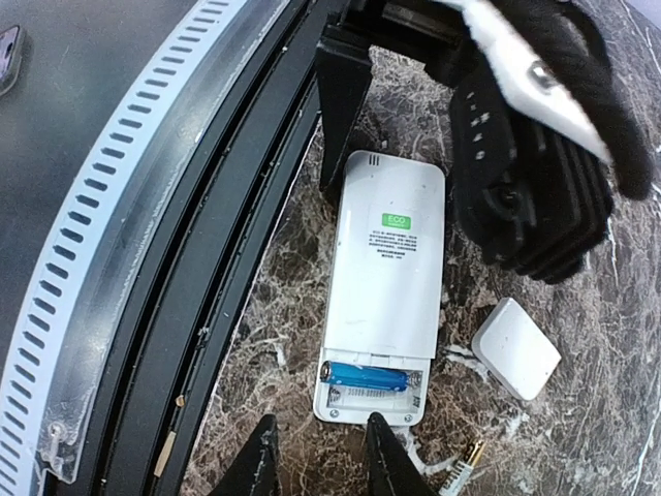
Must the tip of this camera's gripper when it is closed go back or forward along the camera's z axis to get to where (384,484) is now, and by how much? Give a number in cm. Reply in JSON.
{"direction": "back", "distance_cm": 2.9}

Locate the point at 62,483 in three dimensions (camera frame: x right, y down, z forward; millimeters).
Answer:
(-149, 135, 134)

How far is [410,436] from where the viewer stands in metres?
0.163

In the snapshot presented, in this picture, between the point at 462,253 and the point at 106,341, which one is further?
the point at 462,253

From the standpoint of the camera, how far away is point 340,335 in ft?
0.514

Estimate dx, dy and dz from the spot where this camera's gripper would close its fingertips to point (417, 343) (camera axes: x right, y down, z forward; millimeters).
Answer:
(45, -7, 65)

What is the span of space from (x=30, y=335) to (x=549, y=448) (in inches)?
12.62

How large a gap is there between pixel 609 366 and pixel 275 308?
23.3 centimetres

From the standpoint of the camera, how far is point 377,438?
77 mm

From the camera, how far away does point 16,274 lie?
0.517 ft

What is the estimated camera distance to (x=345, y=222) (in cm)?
16.9

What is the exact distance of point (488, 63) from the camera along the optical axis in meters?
0.063

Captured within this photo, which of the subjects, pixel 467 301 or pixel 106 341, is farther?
pixel 467 301

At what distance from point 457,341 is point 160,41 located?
0.274 m

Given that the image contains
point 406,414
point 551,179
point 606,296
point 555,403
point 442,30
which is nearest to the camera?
point 551,179

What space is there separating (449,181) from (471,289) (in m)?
0.064

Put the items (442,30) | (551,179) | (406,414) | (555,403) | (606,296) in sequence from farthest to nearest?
(606,296)
(555,403)
(406,414)
(442,30)
(551,179)

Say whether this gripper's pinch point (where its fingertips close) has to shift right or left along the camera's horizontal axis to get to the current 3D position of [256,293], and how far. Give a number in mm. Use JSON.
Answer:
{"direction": "left", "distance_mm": 33}

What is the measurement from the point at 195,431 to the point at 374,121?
202 mm

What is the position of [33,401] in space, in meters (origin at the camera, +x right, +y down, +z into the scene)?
(-0.164, 0.087, 0.142)

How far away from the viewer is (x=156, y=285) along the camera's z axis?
0.559ft

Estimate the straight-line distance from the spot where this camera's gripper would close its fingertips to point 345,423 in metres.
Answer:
0.079

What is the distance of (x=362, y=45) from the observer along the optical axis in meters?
0.114

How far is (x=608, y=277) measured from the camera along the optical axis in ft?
0.649

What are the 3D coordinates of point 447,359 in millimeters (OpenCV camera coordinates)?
(68, 59, 175)

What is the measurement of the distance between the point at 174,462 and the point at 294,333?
9.6 cm
